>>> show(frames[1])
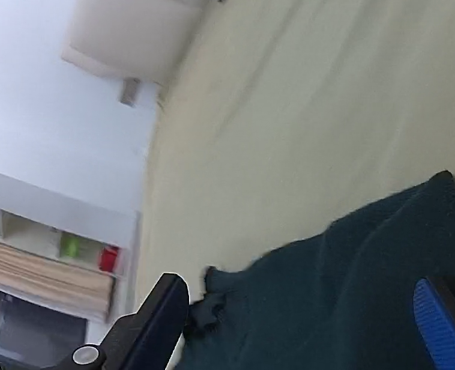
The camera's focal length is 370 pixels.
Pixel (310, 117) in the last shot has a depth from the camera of 9 inches.
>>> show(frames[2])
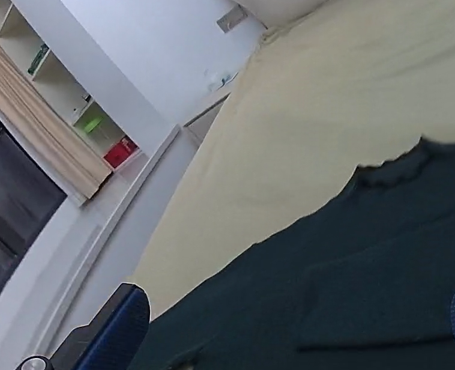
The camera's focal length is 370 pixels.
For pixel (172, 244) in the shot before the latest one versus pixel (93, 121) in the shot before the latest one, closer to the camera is pixel (172, 244) in the shot before the latest one.
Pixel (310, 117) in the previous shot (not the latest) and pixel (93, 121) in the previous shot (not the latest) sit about 72 inches from each other.
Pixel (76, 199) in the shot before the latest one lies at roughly 72 inches from the camera.
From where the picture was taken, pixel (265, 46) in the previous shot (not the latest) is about 15 inches away.
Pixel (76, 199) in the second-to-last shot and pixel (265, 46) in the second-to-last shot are 65 inches apart.
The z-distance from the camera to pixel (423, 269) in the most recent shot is 10 inches.
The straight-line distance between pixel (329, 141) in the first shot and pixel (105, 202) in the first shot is 72 inches.
